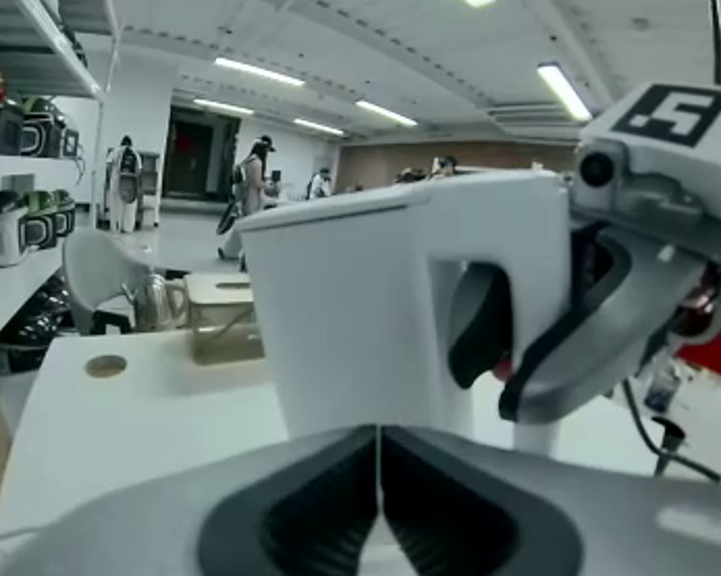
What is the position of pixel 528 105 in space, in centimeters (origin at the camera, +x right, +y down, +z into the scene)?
(241.2, -262.1, 374.4)

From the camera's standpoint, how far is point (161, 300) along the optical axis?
1.04m

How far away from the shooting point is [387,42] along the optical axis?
2.99 meters

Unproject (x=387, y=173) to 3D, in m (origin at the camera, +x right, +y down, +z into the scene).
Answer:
(0.493, -2.101, 5.499)

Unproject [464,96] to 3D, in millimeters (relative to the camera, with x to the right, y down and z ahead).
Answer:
(1466, -2710, 3862)

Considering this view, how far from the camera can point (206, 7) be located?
2577 millimetres

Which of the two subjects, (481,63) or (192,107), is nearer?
(481,63)

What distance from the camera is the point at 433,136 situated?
4988 millimetres

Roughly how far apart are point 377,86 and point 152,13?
3390mm

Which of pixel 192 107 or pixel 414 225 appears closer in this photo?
pixel 414 225

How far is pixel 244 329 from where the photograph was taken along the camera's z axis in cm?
44.5

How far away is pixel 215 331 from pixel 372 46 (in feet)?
12.26

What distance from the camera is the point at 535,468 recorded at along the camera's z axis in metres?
0.07

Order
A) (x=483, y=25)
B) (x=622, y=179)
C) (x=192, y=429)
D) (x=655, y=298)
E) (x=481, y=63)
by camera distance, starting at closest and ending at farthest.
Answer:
(x=655, y=298), (x=622, y=179), (x=192, y=429), (x=483, y=25), (x=481, y=63)

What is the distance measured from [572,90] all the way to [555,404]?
3650 mm

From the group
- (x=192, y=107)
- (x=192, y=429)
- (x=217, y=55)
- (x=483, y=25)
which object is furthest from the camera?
(x=192, y=107)

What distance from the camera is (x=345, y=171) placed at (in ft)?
19.73

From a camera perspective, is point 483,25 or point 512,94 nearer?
point 483,25

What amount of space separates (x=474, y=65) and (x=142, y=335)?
4303mm

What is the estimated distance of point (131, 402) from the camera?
318 millimetres

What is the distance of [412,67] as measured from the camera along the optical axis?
328.9 cm

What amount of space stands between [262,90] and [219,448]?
613.6 centimetres

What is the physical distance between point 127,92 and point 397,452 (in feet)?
21.15
